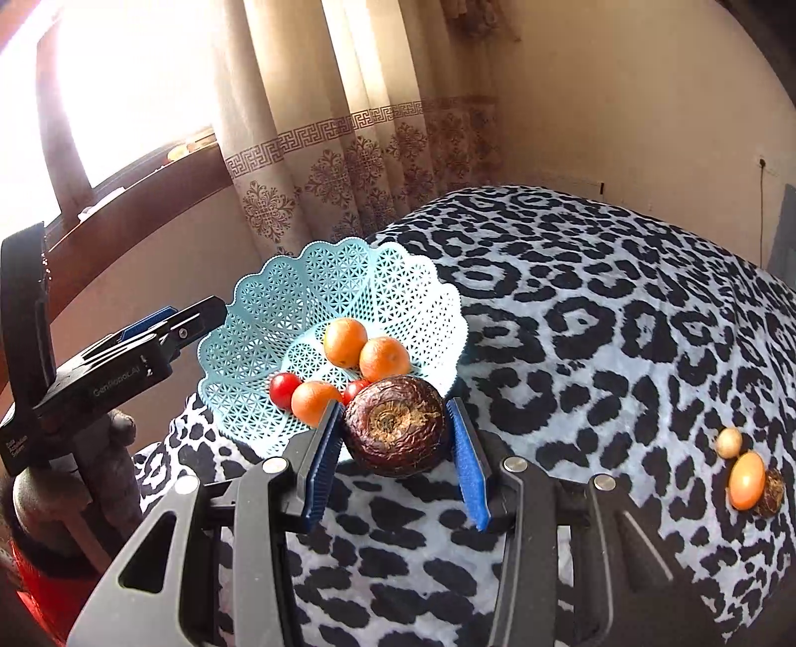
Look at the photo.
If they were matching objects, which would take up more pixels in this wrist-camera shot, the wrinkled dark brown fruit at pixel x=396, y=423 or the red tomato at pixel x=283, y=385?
the wrinkled dark brown fruit
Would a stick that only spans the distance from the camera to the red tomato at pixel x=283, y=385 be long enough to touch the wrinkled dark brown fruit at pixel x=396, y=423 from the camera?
yes
